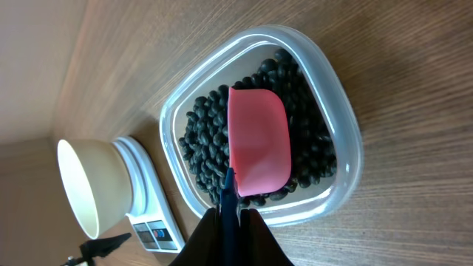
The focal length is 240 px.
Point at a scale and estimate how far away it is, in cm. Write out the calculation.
Position in the image: (150, 215)
Endpoints: (118, 137), (164, 252)
Size in pixels = √((164 − 118)² + (252 − 137)²) = 124 px
Actual size ≈ 21.5 cm
Distance = focal length × actual size / size in pixels = 240 × 21.5 / 124 = 41.6 cm
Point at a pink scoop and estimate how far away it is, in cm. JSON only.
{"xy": [259, 130], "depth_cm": 14.3}
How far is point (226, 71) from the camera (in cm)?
17.0
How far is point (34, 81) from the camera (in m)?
0.609
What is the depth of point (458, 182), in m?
0.144
